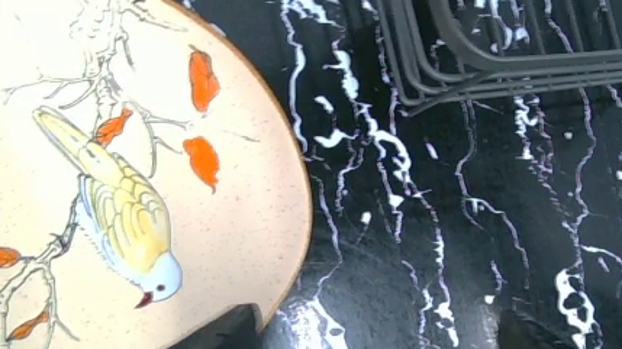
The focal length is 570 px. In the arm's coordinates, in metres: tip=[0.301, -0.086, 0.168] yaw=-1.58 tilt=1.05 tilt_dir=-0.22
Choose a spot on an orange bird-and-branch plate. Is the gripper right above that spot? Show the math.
Orange bird-and-branch plate: at (80, 188)
Going straight down, the gripper lands at: (275, 329)
Gap right in the image ≈ -0.097 m
Gap up in the image ≈ 0.064 m
Image right, in the arm's axes = (cos(yaw), sin(yaw)) = (cos(-1.58), sin(-1.58)) = (-0.009, -1.000)
Image up, in the arm's axes = (-sin(yaw), cos(yaw)) = (1.000, -0.009)
Move = gap right × image right + gap up × image up = -0.097 × (-0.009, -1.000) + 0.064 × (1.000, -0.009) = (0.065, 0.096) m
Target = tip + move = (0.301, -0.086) + (0.065, 0.096) = (0.366, 0.010) m
Distance to move = √(0.065² + 0.096²) = 0.116 m
Lined up (within 0.02 m)? 0.116 ≥ 0.02, so no
